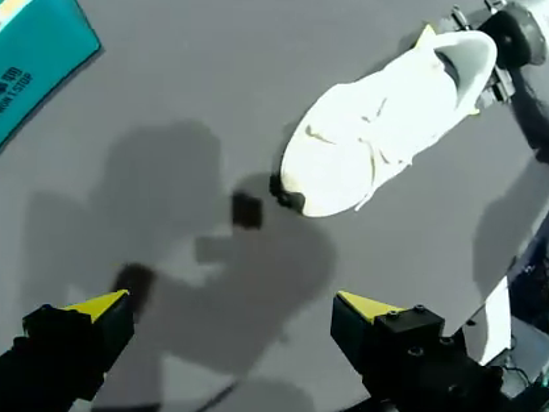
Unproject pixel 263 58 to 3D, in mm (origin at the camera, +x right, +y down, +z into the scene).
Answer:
(-9, -165, 282)

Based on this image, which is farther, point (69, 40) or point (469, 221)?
point (469, 221)

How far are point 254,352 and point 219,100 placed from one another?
0.297 m

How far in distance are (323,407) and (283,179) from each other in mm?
337

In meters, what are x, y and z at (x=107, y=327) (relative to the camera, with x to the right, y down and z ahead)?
(-0.056, 0.043, 0.077)

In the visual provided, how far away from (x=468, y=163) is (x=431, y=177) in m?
0.077

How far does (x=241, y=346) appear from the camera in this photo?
30.7 centimetres

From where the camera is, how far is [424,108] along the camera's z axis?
21.1 centimetres

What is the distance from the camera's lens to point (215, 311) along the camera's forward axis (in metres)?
0.300

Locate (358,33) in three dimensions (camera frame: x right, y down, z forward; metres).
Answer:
(0.112, -0.213, 0.291)

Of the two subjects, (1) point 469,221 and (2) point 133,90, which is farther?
(1) point 469,221

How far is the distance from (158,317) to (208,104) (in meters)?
0.253

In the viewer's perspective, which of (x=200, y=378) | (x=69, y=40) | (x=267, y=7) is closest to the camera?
(x=69, y=40)

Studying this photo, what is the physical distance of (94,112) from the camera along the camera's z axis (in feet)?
0.865

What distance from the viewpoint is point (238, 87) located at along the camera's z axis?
28.2cm

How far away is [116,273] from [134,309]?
51 mm

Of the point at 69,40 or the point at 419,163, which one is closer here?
the point at 69,40

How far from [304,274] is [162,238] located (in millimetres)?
163

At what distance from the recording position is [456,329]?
0.345 metres

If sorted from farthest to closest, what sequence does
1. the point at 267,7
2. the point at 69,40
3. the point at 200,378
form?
the point at 200,378, the point at 267,7, the point at 69,40

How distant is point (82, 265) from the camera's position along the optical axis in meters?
0.277

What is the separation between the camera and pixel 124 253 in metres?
0.282

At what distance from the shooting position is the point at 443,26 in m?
0.243
